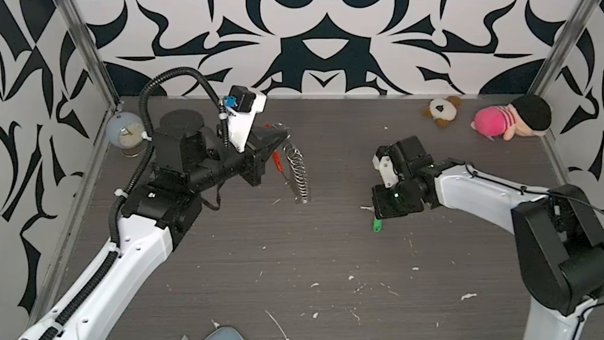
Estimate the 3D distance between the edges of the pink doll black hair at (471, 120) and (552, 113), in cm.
19.5
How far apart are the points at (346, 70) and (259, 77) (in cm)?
24.2
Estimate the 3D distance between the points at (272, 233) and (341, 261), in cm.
16.2
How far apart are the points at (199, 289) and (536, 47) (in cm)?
101.7
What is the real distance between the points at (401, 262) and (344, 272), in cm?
12.2
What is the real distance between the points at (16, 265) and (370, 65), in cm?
94.2
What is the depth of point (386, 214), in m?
0.882
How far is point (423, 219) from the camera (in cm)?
100.5
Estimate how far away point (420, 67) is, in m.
1.229
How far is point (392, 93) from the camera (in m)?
1.283
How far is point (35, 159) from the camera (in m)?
0.946
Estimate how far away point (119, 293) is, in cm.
48.1
